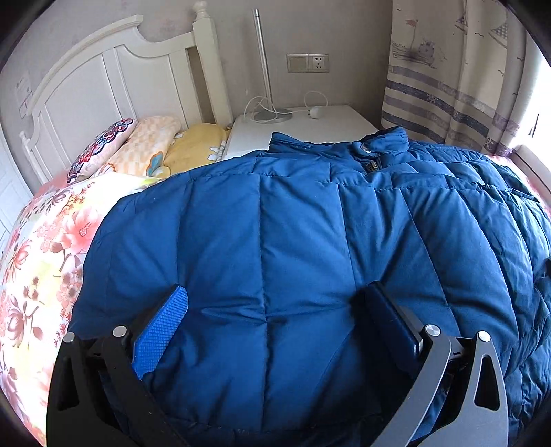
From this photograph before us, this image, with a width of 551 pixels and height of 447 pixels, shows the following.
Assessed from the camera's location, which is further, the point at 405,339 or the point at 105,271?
the point at 105,271

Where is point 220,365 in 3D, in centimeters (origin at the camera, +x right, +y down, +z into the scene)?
(-2.5, 6.2, 7.7)

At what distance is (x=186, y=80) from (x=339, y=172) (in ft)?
2.806

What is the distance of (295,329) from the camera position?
0.089m

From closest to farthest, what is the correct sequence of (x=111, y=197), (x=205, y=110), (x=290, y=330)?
(x=290, y=330)
(x=111, y=197)
(x=205, y=110)

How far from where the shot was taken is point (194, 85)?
26.39 inches

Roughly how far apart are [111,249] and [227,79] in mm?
845

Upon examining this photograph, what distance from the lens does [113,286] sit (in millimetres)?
98

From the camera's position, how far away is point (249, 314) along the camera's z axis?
0.308 ft

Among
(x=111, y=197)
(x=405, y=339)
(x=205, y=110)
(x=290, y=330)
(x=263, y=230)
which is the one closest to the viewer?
(x=405, y=339)

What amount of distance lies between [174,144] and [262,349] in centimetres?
80.0

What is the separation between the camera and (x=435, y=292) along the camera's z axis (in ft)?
0.281

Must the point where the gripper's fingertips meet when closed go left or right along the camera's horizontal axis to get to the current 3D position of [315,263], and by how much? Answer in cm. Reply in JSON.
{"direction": "right", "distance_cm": 1.9}

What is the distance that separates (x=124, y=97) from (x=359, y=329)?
1097mm

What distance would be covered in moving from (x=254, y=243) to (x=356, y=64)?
95.7cm

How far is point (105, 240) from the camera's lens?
0.396 ft

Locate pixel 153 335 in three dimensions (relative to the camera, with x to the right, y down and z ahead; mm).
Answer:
(-51, 45, 69)

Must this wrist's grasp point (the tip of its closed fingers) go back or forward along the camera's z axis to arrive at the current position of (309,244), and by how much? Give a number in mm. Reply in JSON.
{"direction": "back", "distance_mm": 23}

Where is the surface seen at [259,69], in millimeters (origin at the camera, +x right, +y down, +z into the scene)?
(-70, -628, 676)

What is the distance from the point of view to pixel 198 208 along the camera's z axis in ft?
0.400

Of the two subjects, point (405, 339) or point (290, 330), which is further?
point (290, 330)

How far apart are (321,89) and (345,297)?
915 millimetres

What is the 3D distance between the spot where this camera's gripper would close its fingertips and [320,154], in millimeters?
143

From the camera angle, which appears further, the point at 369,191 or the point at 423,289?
the point at 369,191

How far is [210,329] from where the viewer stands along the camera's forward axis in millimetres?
90

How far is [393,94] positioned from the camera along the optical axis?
531 mm

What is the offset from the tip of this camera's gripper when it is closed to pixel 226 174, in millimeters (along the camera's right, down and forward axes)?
(-33, -69, 5)
